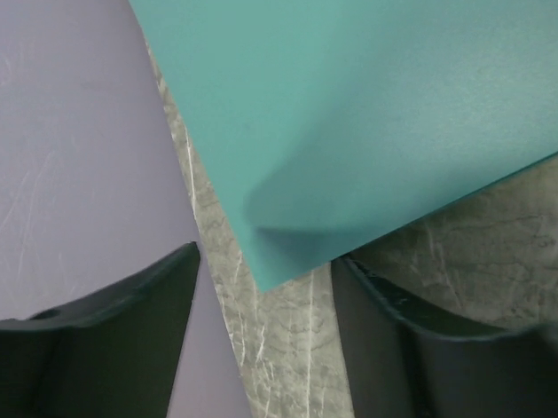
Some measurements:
the spot at [273, 177] camera distance (centimeters) = 16.0
camera range to the spot at [477, 141] (centimeters) = 9.8
estimated depth of the spot at [129, 32] (centimeters) = 29.2
viewer distance to the spot at [87, 15] (centimeters) = 27.6
lens-to-spot at [548, 104] distance (centimeters) = 8.5
distance from camera to the spot at [67, 70] (centimeters) = 26.4
the spot at [243, 367] depth (from camera) (centimeters) = 27.0
